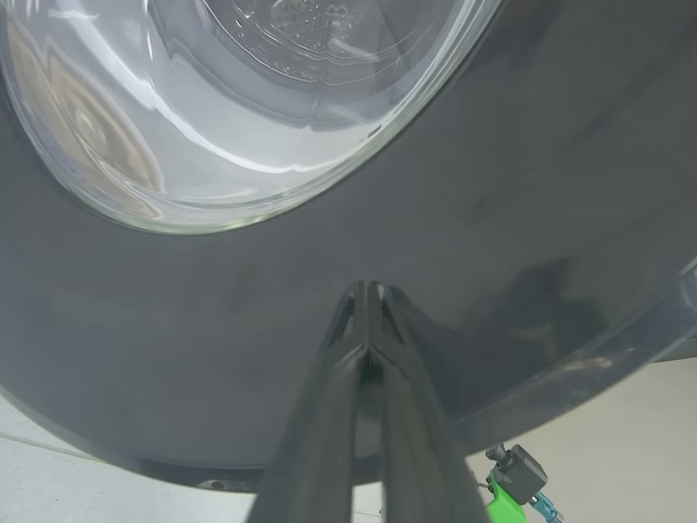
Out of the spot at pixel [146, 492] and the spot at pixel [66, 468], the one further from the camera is the spot at pixel [146, 492].
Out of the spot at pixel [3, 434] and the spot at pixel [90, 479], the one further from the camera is the spot at pixel [90, 479].
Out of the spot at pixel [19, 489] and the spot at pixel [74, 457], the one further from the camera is the spot at pixel [74, 457].
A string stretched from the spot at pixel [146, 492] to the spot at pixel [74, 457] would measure 13.7 centimetres.
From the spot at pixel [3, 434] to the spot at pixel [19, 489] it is 6.9 centimetres.
